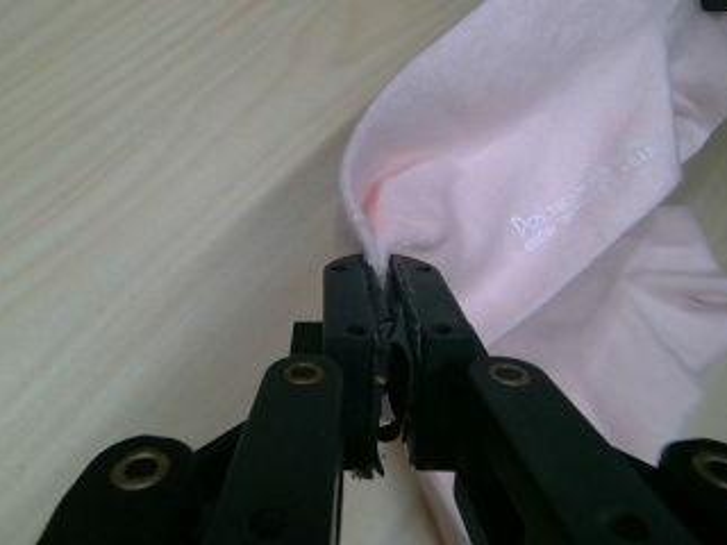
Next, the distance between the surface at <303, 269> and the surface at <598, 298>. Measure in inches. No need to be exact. 5 inches
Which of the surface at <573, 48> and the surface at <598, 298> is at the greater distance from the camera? The surface at <598, 298>
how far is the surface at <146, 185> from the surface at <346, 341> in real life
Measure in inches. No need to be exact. 6 inches
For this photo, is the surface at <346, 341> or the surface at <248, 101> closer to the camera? The surface at <346, 341>
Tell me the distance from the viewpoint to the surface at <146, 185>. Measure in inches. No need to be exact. 7 inches
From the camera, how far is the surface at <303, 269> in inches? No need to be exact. 7 inches
